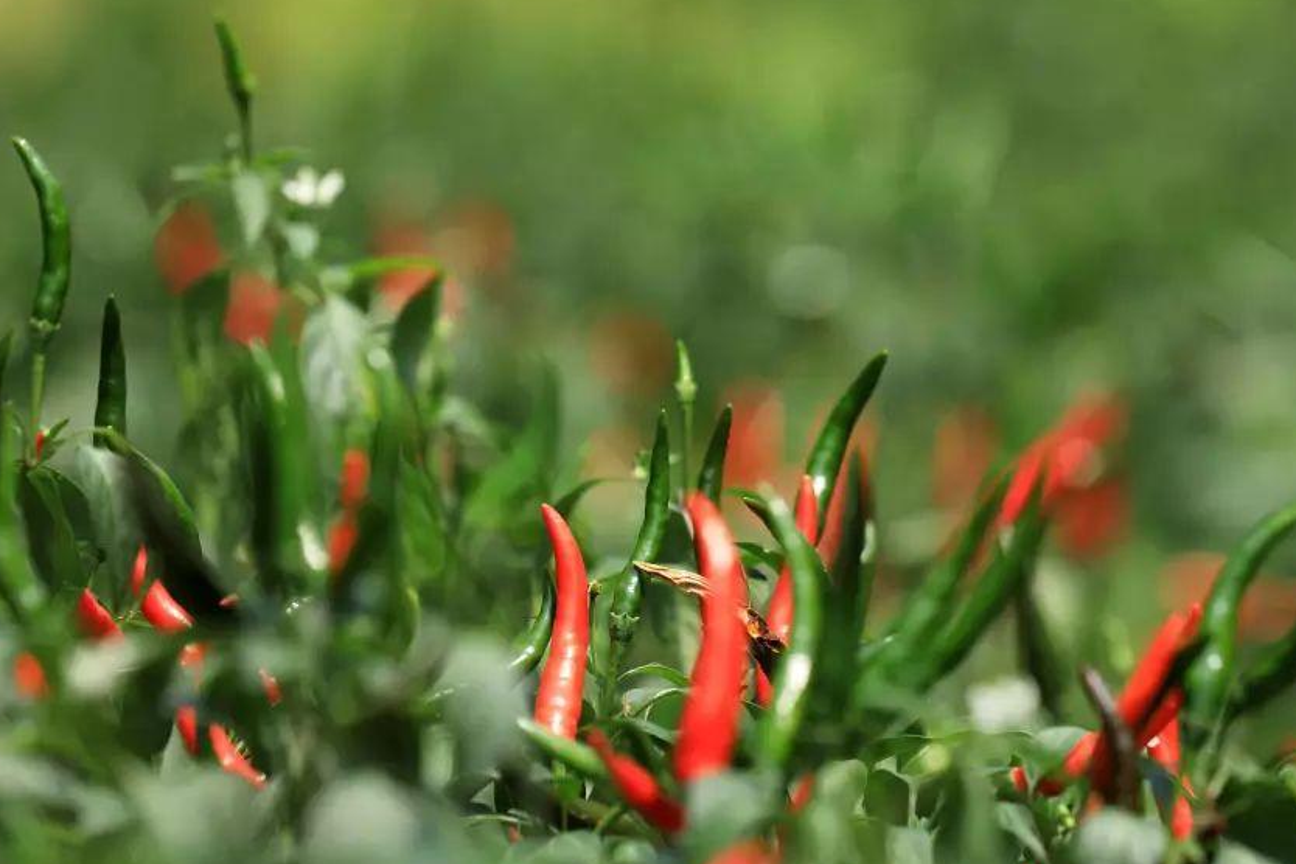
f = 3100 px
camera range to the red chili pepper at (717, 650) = 69 centimetres.
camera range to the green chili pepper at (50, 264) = 78 centimetres.
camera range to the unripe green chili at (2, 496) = 68 centimetres.
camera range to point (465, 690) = 65 centimetres.
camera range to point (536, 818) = 70 centimetres.
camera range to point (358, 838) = 61 centimetres.
